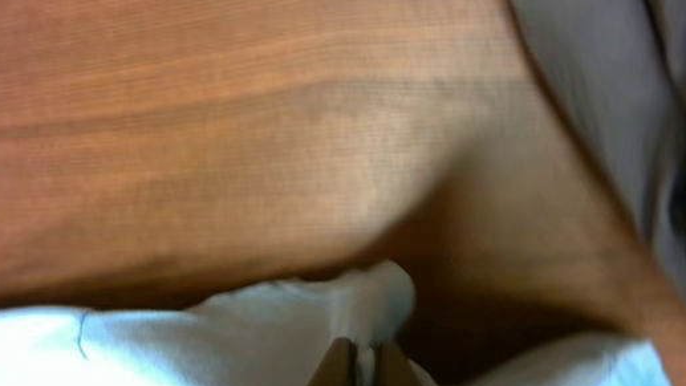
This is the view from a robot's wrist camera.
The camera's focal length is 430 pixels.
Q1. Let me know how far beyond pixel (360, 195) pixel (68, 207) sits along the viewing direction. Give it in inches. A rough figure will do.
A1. 2 inches.

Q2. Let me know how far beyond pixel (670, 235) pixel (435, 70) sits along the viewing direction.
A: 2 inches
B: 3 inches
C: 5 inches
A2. B

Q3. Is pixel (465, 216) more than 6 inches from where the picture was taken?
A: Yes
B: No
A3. A

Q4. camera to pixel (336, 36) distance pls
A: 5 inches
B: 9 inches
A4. B

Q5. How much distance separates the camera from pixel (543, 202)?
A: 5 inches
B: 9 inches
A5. B

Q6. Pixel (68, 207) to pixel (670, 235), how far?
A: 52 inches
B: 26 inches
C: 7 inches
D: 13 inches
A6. D

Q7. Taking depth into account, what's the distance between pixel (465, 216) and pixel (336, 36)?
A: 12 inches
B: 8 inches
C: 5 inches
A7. C

